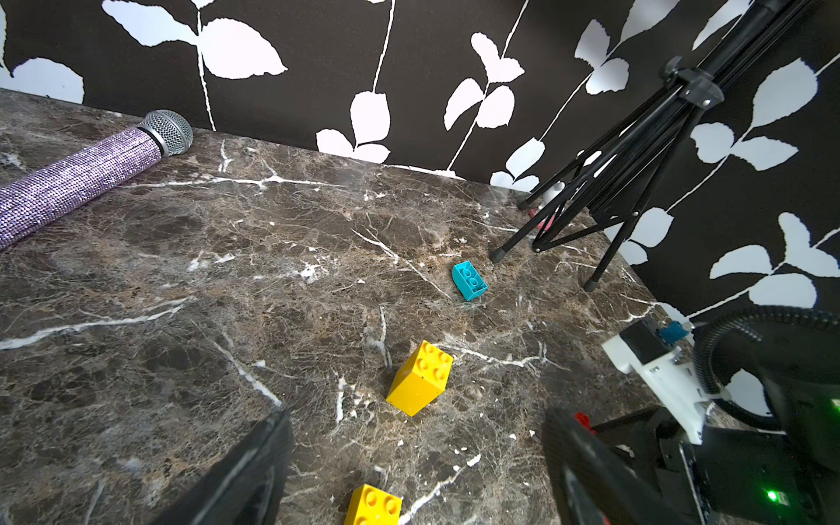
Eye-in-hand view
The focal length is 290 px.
Q: fingertip offset to the glittery purple microphone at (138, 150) in gripper frame?
[A] left: 30.6 centimetres, up: 3.7 centimetres, forward: 28.0 centimetres [B] right: 30.6 centimetres, down: 3.7 centimetres, forward: 28.0 centimetres [C] left: 30.6 centimetres, down: 3.7 centimetres, forward: 28.0 centimetres [D] right: 30.6 centimetres, up: 3.7 centimetres, forward: 28.0 centimetres
Answer: [A] left: 30.6 centimetres, up: 3.7 centimetres, forward: 28.0 centimetres
Quick one: lateral offset from the jaws to the tall yellow lego brick at (418, 385)?
Answer: Right: 0.5 centimetres
Estimate how much forward motion is left before the fingertips draw level with the blue brick at (468, 279).
[A] 44.5 centimetres [B] 30.3 centimetres
Answer: [B] 30.3 centimetres
The tall yellow lego brick at (418, 385) — depth?
[A] 25.6 centimetres [B] 54.4 centimetres
Answer: [A] 25.6 centimetres
Give me the side offset to the blue brick at (468, 279), measured from the fingertips.
[A] right: 8.1 centimetres [B] left: 8.1 centimetres
Answer: [A] right: 8.1 centimetres
